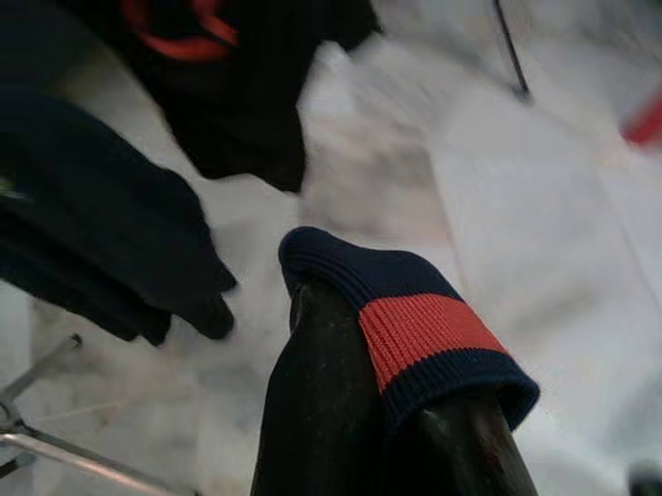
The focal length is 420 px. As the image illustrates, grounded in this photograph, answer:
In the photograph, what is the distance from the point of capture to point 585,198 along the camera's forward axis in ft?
2.824

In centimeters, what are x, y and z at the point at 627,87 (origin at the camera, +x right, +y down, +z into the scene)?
(66.7, -36.6, 94.7)

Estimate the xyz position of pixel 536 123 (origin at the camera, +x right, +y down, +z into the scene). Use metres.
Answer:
(0.456, -0.281, 0.941)

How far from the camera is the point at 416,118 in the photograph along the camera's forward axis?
0.991 m

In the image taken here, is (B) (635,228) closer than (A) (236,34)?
No

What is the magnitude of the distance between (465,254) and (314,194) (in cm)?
34.8

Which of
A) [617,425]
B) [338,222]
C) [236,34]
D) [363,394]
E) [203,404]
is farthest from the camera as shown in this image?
[338,222]

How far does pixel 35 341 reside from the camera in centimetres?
86.5

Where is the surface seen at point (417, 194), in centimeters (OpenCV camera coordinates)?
(18.1, -11.5, 91.0)

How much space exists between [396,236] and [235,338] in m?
0.388

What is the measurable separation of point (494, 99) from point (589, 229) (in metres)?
0.369

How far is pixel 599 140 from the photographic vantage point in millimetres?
906

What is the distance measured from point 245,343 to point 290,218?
280 millimetres

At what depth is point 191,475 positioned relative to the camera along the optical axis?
757mm

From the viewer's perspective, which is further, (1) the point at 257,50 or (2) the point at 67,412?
(2) the point at 67,412

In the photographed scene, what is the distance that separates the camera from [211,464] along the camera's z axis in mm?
761

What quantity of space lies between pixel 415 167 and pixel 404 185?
51 mm

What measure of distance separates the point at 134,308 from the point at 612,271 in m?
0.833

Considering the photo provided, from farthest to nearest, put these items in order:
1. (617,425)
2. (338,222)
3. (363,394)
(338,222) > (617,425) > (363,394)

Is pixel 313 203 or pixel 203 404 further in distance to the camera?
pixel 313 203

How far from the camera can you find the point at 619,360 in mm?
733

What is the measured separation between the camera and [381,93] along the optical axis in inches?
40.86

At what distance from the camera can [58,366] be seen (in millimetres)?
843
